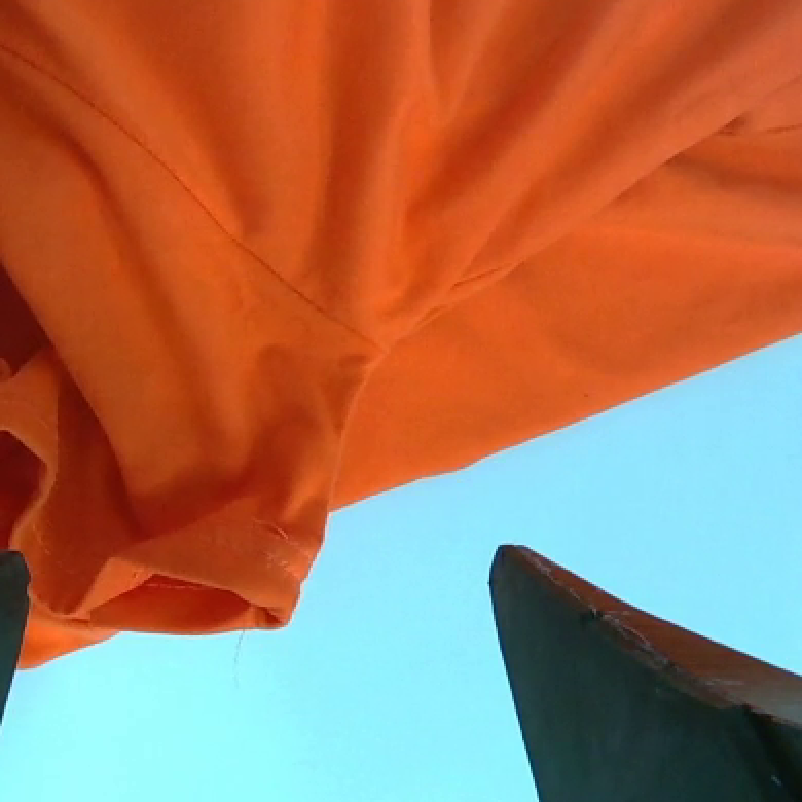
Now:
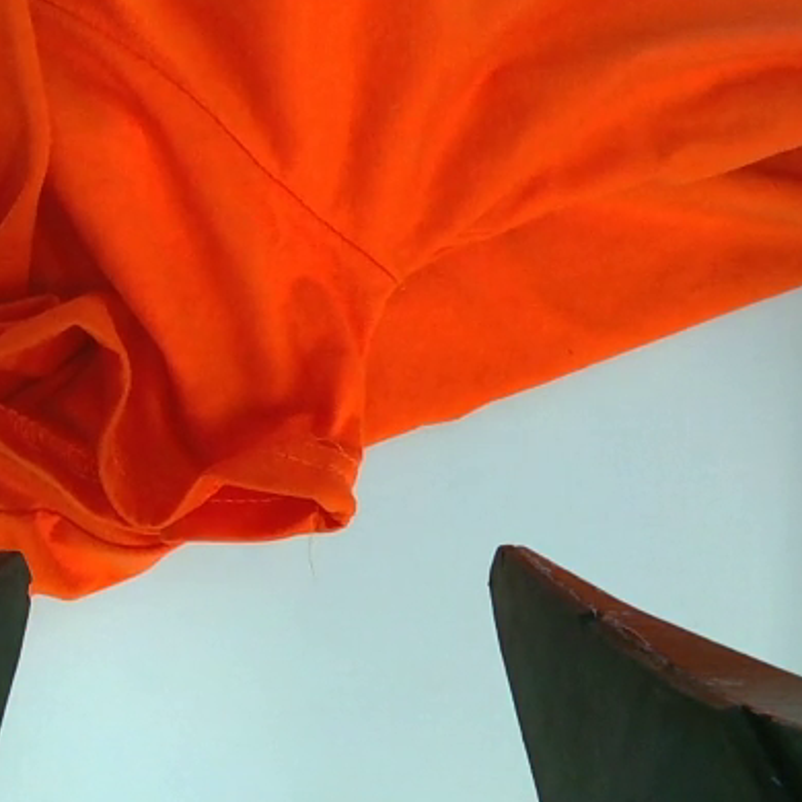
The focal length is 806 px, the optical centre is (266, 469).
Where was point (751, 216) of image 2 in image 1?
[798, 248]
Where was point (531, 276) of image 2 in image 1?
[545, 317]
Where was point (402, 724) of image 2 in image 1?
[391, 781]
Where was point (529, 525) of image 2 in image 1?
hidden
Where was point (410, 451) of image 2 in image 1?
[406, 502]
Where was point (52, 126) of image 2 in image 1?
out of view
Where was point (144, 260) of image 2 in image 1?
[96, 325]
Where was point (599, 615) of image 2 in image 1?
on the gripper
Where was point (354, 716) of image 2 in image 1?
[340, 773]
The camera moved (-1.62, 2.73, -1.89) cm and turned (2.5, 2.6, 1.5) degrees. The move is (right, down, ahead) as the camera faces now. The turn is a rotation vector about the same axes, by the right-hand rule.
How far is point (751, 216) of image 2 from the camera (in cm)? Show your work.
Same point in image 1: (798, 248)
Lens distortion: small
Without the rotation = (798, 248) rotated by (-2.5, -2.6, -1.5) degrees = (736, 278)
Shift in y = 278 - 216 = 62 px
Pixels from centre = 278 - 469 = -191 px
Depth = (focal length · move down - pixels from centre · move ahead) / shift = (806 · 2.73 - (-191) · (-1.89)) / 62 = (2200.38 - 360.99) / 62 = 1839.39 / 62 = 29.7 cm
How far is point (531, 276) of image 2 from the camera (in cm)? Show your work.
Same point in image 1: (545, 317)
Lens distortion: small
Without the rotation = (545, 317) rotated by (-2.5, -2.6, -1.5) degrees = (499, 348)
Shift in y = 348 - 276 = 72 px
Pixels from centre = 348 - 469 = -121 px
Depth = (focal length · move down - pixels from centre · move ahead) / shift = (806 · 2.73 - (-121) · (-1.89)) / 72 = (2200.38 - 228.69) / 72 = 1971.69 / 72 = 27.4 cm
